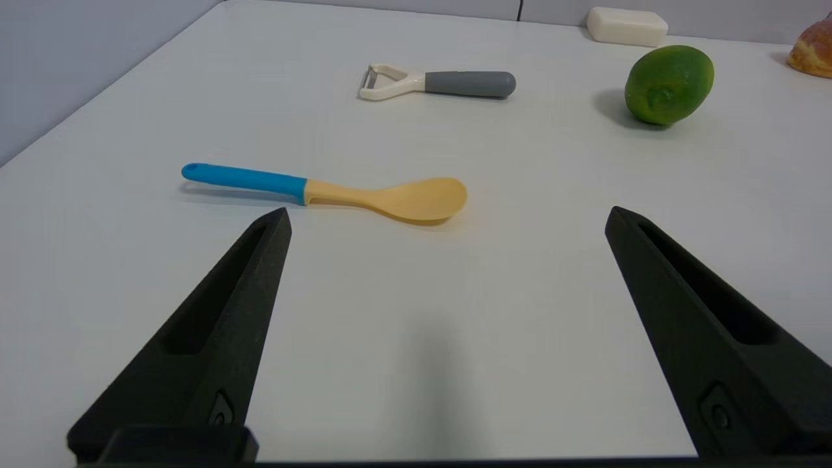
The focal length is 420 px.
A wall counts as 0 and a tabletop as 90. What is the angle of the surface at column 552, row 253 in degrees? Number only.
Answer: 90
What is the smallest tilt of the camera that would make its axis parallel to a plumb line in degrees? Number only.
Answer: 46
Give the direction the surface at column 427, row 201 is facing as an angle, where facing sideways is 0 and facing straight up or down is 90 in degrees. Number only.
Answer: 80
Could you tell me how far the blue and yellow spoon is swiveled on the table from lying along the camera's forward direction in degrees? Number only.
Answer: 84
